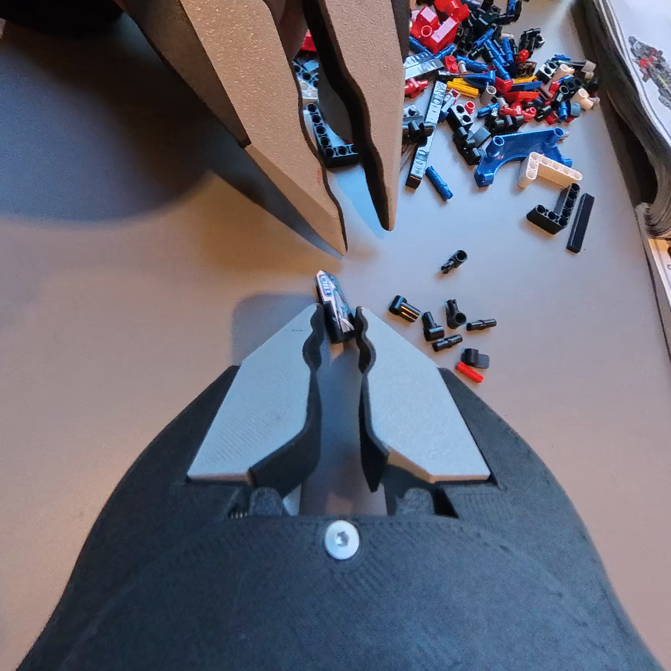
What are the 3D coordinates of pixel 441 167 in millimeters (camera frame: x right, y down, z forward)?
(69, -108, 189)

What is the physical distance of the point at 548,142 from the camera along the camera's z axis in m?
0.195

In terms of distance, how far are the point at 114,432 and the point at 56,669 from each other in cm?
10.4

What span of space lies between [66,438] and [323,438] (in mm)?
108

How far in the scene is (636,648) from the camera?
4.1 cm

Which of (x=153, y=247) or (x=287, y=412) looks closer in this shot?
(x=287, y=412)

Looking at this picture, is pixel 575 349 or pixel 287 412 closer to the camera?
pixel 287 412

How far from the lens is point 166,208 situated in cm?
15.6

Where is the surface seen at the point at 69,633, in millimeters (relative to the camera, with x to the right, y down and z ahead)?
(-39, 44, 43)

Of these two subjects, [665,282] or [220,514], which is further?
[665,282]

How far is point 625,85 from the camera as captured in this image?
0.214 metres

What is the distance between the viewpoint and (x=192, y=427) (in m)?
0.075

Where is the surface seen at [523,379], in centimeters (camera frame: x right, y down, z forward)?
(10.4, 2.5, 16.1)

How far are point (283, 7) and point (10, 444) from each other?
20.7 cm

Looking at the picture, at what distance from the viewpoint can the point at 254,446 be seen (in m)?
0.070

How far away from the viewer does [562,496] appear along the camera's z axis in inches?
2.33

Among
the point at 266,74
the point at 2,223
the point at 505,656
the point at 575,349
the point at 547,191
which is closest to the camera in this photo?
the point at 505,656

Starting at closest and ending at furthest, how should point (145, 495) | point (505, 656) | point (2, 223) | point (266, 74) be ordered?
1. point (505, 656)
2. point (145, 495)
3. point (266, 74)
4. point (2, 223)

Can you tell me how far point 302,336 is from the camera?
110 mm

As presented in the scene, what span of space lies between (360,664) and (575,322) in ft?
0.669

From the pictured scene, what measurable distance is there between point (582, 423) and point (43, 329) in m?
0.273

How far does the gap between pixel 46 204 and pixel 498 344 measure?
24.4 centimetres

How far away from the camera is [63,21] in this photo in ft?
0.553
